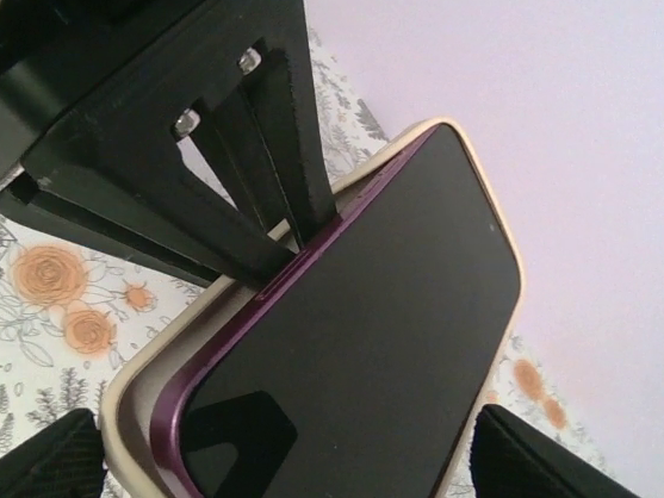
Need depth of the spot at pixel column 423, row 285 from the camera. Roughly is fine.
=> 14 centimeters
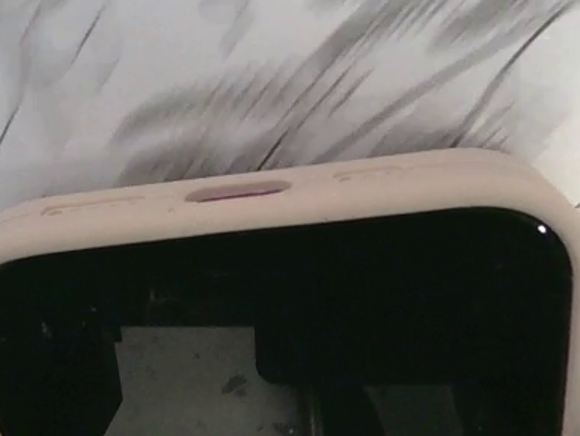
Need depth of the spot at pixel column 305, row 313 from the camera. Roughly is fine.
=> 7 centimeters
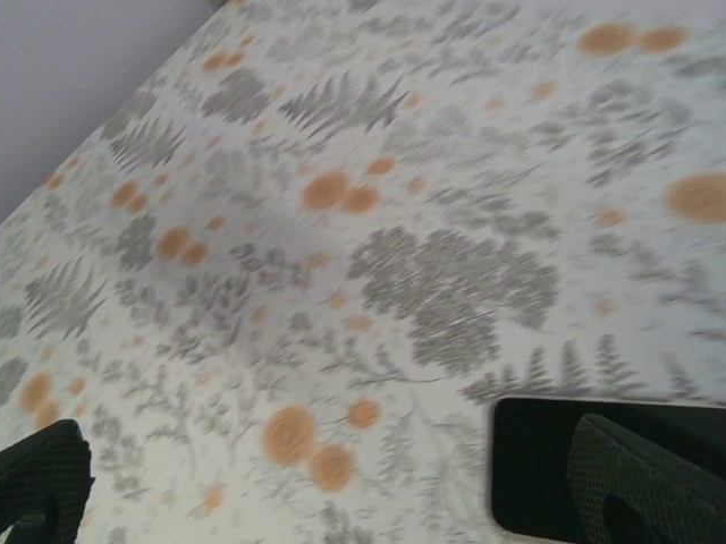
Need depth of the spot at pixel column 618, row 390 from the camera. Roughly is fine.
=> 27 centimeters
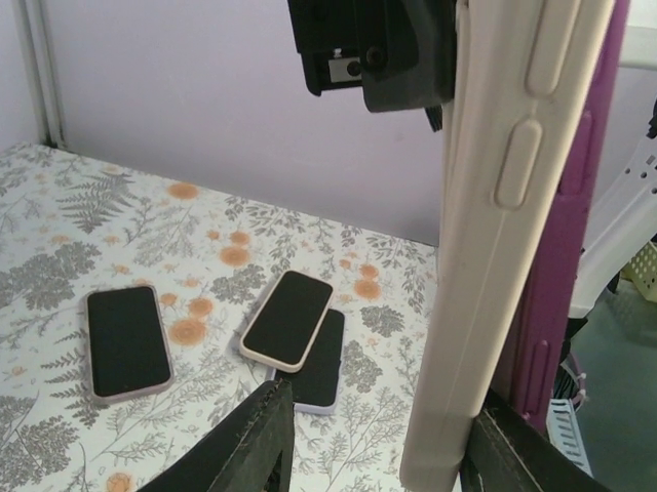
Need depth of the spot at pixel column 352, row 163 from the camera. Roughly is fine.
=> 76 centimeters
